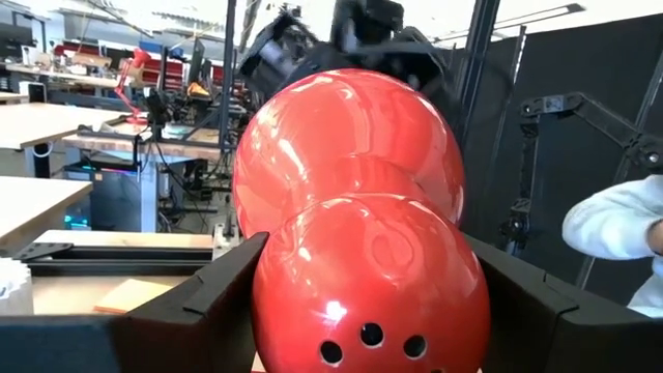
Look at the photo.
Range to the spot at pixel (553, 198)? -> 2.09m.
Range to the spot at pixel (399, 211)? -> 0.07m.
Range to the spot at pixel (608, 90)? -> 1.76m.
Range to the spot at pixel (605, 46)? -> 1.77m.
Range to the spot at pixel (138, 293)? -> 0.51m.
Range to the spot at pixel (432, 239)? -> 0.07m.
